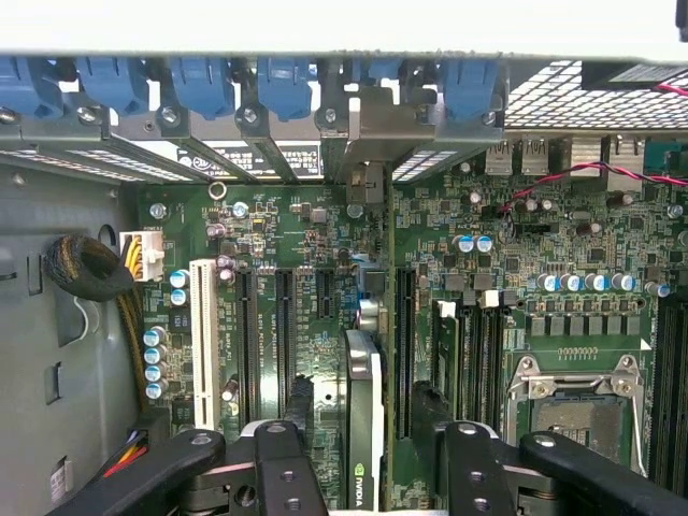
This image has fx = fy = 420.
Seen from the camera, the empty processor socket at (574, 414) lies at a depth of 0.229 m.
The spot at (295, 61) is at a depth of 0.093 m.
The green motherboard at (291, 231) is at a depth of 0.218 m.
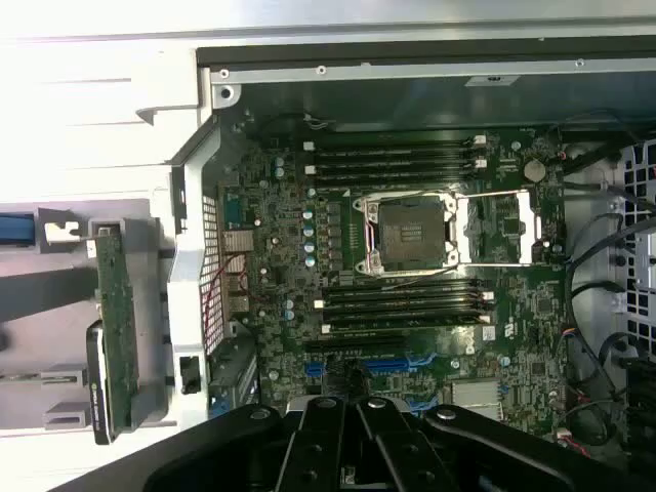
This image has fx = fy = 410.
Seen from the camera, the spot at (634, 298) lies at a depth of 0.370 m.
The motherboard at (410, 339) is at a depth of 0.365 m.
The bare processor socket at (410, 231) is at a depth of 0.359 m.
